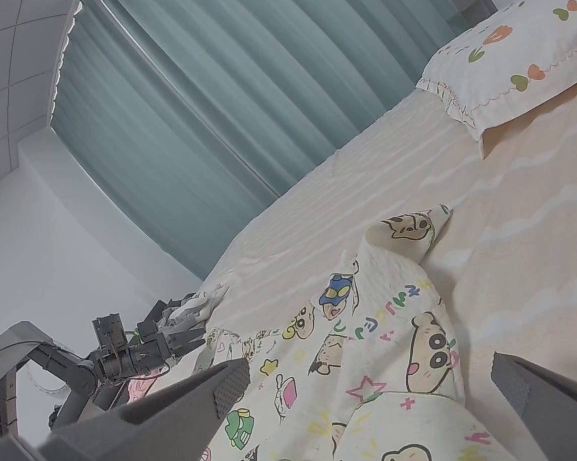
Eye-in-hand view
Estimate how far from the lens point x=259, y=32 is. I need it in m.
It's 1.277 meters away.

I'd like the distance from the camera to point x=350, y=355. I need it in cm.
16.2 centimeters, roughly.

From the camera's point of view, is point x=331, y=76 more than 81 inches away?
no

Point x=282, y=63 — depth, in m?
Looks like 1.339 meters.

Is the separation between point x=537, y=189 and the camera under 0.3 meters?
yes

